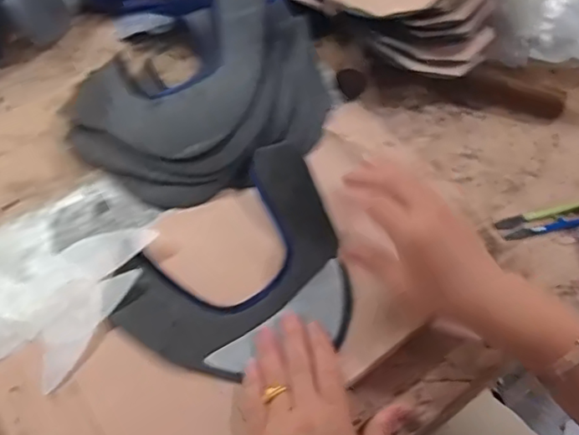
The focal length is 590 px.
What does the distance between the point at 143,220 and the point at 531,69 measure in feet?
1.32

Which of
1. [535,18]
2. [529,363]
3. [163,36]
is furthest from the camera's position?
[163,36]

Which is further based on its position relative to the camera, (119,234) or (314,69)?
(314,69)

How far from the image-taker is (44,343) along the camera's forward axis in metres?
0.48

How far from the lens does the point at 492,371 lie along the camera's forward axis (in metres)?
0.45

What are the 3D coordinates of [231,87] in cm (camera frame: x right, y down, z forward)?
(-5.0, -11.7, 55.6)

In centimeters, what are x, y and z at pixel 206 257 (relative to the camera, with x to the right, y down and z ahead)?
(-6.5, 3.4, 49.7)

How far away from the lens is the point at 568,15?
565mm

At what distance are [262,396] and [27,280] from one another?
0.736 feet

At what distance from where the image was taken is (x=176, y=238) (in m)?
0.51

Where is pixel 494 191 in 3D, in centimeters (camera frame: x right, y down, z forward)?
(19.0, -2.4, 52.5)

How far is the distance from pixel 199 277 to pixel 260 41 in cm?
23.5

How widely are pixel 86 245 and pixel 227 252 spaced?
0.12 m

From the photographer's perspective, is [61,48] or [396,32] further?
[61,48]

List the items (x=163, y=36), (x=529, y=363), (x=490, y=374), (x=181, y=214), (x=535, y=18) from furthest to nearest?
(x=163, y=36) > (x=535, y=18) > (x=181, y=214) > (x=490, y=374) > (x=529, y=363)

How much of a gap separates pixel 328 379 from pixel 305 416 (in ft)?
0.12

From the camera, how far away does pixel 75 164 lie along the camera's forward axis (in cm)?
60.3

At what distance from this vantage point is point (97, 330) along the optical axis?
1.594 feet

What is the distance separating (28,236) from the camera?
53.8cm

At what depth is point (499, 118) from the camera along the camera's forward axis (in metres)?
0.56

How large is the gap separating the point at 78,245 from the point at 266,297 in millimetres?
170

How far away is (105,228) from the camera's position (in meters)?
0.53

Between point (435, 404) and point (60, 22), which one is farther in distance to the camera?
point (60, 22)
